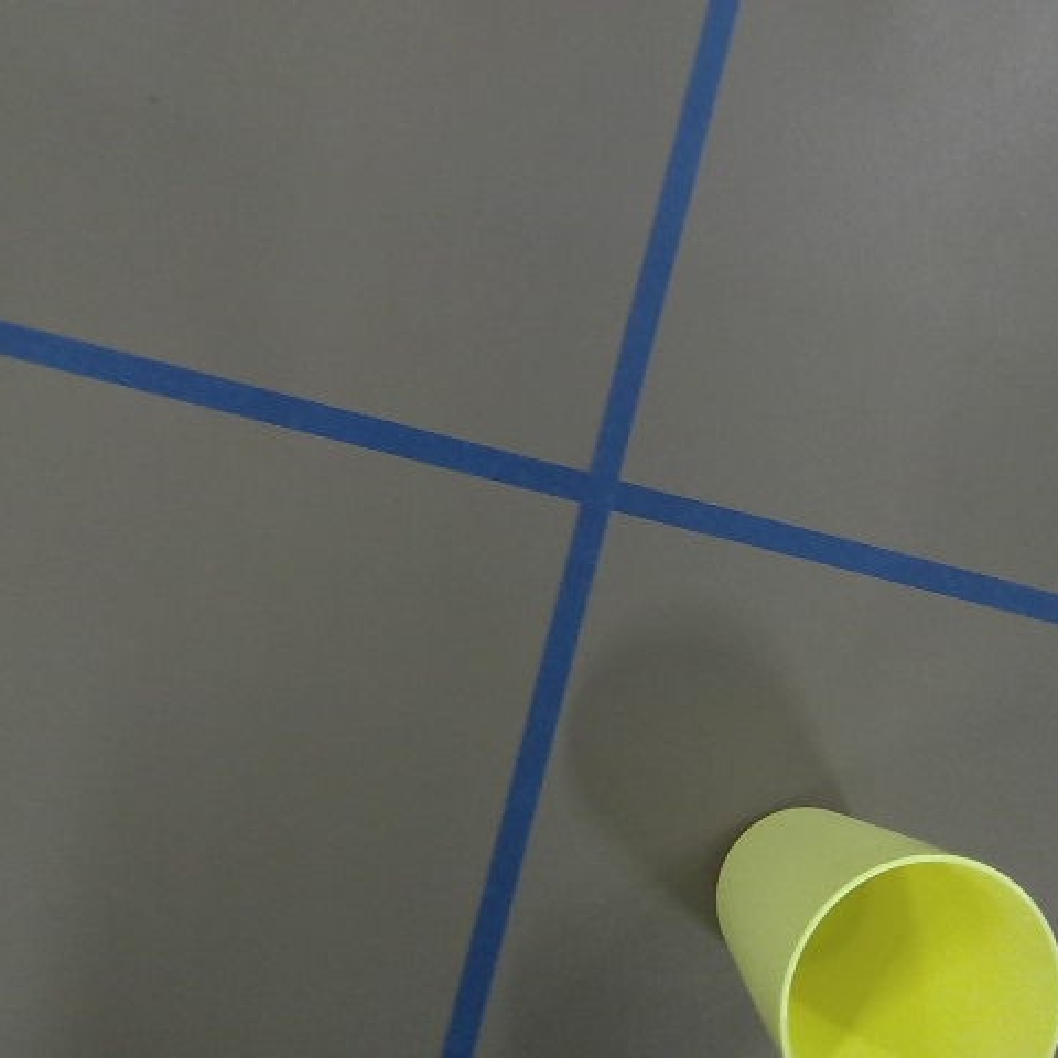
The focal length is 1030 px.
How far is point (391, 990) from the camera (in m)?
0.318
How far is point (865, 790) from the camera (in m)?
0.339
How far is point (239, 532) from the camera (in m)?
0.312
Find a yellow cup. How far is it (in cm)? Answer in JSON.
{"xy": [882, 946], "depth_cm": 32.3}
